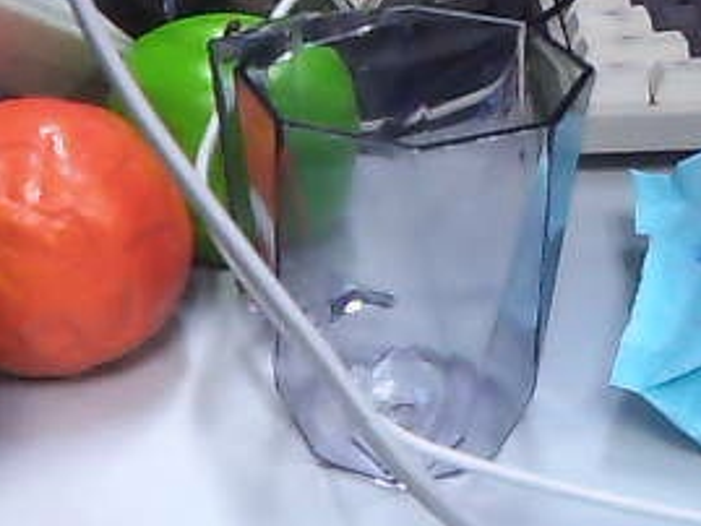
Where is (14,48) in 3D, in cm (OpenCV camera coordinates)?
(-9.6, -6.1, 34.7)

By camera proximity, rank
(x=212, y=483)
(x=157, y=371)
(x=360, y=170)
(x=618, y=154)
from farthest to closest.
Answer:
1. (x=618, y=154)
2. (x=157, y=371)
3. (x=212, y=483)
4. (x=360, y=170)

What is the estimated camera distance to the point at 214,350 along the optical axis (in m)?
0.35

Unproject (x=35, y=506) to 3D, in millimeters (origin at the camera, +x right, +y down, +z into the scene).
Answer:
(-81, 63, 300)

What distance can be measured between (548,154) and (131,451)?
0.448 feet

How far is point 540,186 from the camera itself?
0.28m

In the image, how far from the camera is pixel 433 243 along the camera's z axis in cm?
27.7

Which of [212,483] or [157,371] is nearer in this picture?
[212,483]

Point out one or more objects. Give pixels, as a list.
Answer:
- clear tumbler (397,235)

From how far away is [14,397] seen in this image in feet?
1.11

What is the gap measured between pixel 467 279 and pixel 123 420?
0.357ft

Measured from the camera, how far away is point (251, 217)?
295 millimetres

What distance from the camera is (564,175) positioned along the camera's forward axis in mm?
286

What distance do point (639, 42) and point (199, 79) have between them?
178 mm

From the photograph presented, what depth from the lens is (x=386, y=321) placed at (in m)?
0.29

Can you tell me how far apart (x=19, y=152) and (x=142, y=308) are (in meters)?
0.05

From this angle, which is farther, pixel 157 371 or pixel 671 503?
pixel 157 371

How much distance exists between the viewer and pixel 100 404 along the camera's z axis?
0.33 metres
